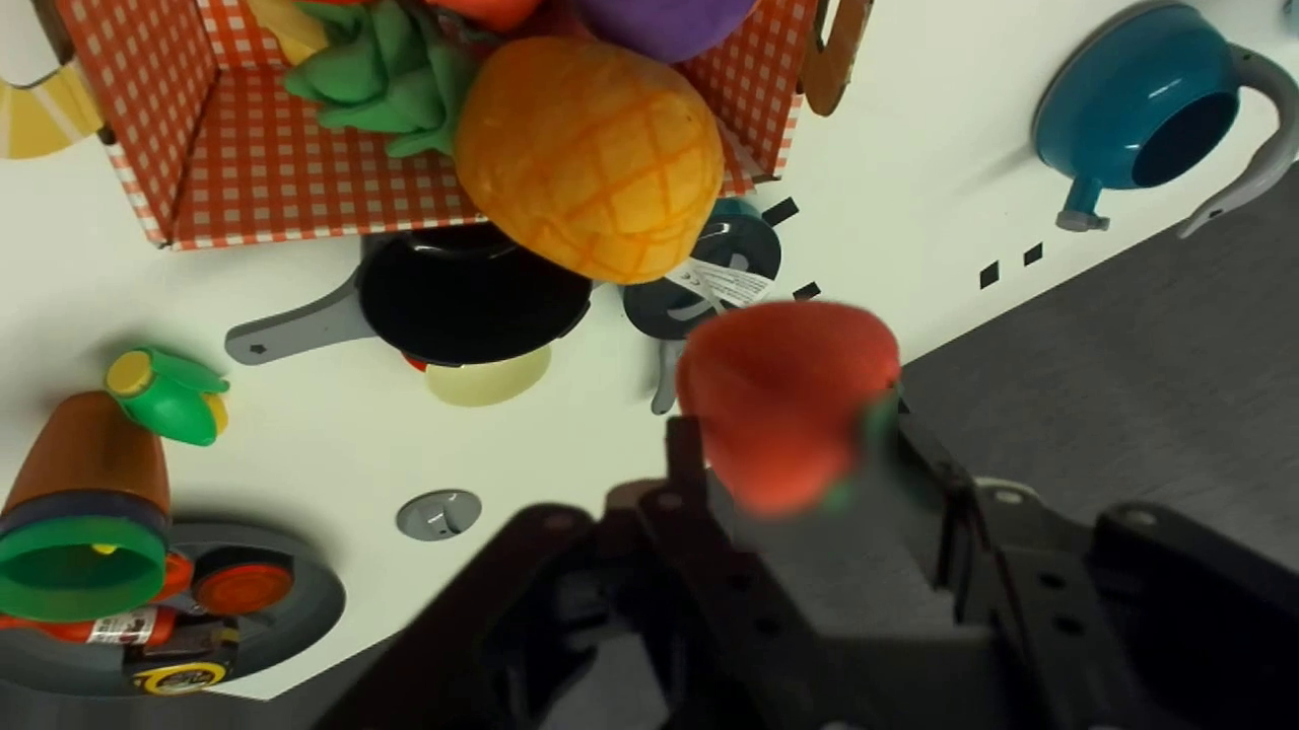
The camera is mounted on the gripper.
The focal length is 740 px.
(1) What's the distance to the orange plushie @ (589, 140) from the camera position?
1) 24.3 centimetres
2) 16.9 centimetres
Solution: 1
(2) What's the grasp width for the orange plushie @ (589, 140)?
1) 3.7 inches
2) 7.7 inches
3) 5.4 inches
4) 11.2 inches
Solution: 1
